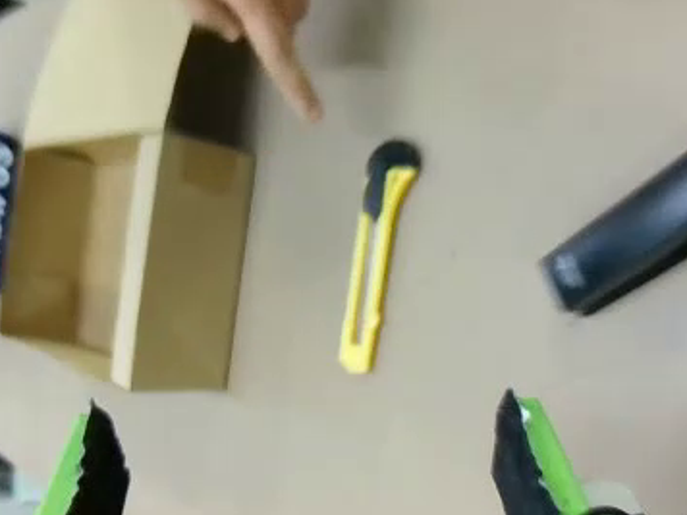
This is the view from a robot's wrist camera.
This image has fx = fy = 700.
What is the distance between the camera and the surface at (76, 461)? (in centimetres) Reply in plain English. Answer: The camera sees the surface at (76, 461) at a depth of 11.1 cm.
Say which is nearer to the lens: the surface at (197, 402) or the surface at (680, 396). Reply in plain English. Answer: Between the surface at (197, 402) and the surface at (680, 396), the one closer to the camera is the surface at (680, 396).
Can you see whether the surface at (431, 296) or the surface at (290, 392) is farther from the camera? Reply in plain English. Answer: Of the surface at (431, 296) and the surface at (290, 392), the more distant from the viewpoint is the surface at (290, 392).
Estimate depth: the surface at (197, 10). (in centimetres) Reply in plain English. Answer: The depth of the surface at (197, 10) is 41.5 cm.
